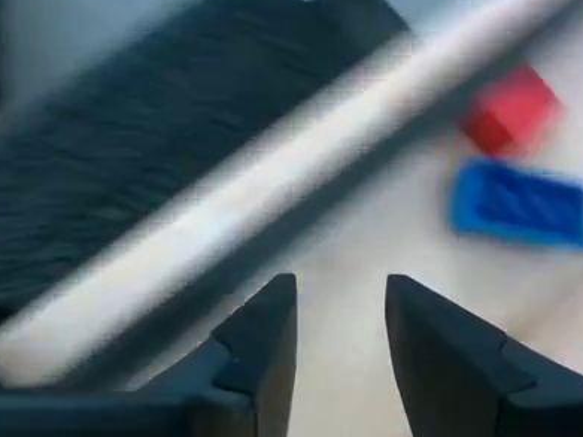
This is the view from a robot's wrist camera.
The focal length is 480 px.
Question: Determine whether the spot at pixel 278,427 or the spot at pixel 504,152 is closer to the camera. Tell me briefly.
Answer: It looks like the spot at pixel 278,427 is nearer.

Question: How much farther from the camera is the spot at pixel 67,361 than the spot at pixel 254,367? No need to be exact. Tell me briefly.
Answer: Roughly 12 cm.

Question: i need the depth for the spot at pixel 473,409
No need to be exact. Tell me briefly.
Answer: About 6 cm.

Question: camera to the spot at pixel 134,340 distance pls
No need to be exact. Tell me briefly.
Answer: Around 19 cm.

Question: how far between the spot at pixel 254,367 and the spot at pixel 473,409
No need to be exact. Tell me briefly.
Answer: roughly 3 cm

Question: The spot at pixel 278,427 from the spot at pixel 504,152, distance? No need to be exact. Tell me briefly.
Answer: That's roughly 20 cm.

